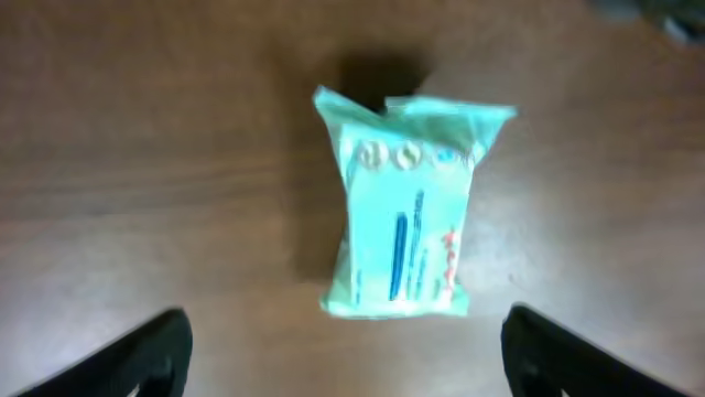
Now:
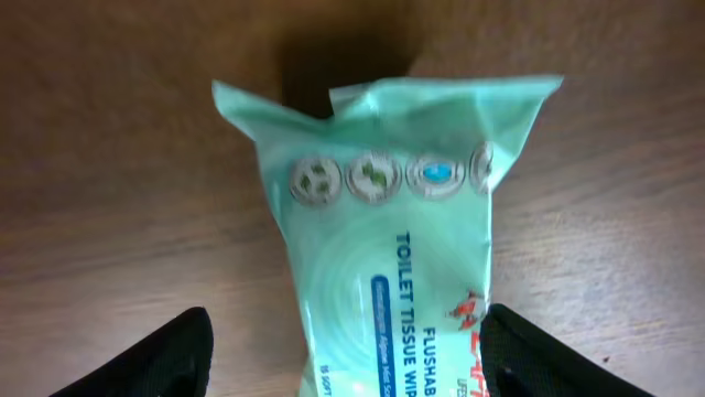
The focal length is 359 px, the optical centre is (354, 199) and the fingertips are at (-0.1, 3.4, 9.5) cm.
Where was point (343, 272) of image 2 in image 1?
[381, 211]
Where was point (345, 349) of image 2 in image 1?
[374, 258]
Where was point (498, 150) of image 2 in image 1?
[479, 146]
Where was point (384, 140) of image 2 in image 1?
[414, 133]
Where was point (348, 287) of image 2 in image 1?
[382, 220]
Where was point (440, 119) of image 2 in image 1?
[450, 125]
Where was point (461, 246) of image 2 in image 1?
[451, 201]
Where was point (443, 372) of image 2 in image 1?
[428, 273]
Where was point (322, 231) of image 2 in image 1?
[372, 184]
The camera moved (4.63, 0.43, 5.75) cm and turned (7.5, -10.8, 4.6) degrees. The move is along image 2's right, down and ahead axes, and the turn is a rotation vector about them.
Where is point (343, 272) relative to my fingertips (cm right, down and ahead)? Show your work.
Same point in image 1: (381, 211)
Lens distortion: small
Without the rotation = (381, 211) rotated by (-7.5, 10.8, -4.6) degrees = (455, 255)
Shift in x = 455 − 343 = 112 px
Pixels from centre = 455 − 354 = 101 px
Depth = (focal length × move right − pixels from centre × move ahead) ÷ shift = (359 × 4.63 − 101 × 5.75) ÷ 112 = (1662.17 − 580.75) ÷ 112 = 1081.42 ÷ 112 = 9.7 cm
Right of the camera = (x − centre x) × depth ÷ focal length = (343 − 354) × 9.7 ÷ 359 = -0.3 cm
Down from the camera = (y − centre y) × depth ÷ focal length = (272 − 199) × 9.7 ÷ 359 = 2.0 cm
From the fingertips = (right, down, depth) − fingertips = (-0.3, 2.0, 9.7) − (-0.1, 3.4, 9.5) = (-0.2, -1.4, 0.2) cm
Is that point where the fingertips would close? maybe
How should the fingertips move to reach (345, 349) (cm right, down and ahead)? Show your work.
Same point in image 1: (374, 258)
Lens distortion: small
Without the rotation = (374, 258) rotated by (-7.5, 10.8, -4.6) degrees = (452, 306)
Shift in x = 452 − 345 = 107 px
Pixels from centre = 452 − 354 = 98 px
Depth = (focal length × move right − pixels from centre × move ahead) ÷ shift = (359 × 4.63 − 98 × 5.75) ÷ 107 = (1662.17 − 563.5) ÷ 107 = 1098.67 ÷ 107 = 10.3 cm
Right of the camera = (x − centre x) × depth ÷ focal length = (345 − 354) × 10.3 ÷ 359 = -0.3 cm
Down from the camera = (y − centre y) × depth ÷ focal length = (349 − 199) × 10.3 ÷ 359 = 4.3 cm
From the fingertips = (right, down, depth) − fingertips = (-0.3, 4.3, 10.3) − (-0.1, 3.4, 9.5) = (-0.2, 0.9, 0.8) cm
Is that point where the fingertips would close? maybe
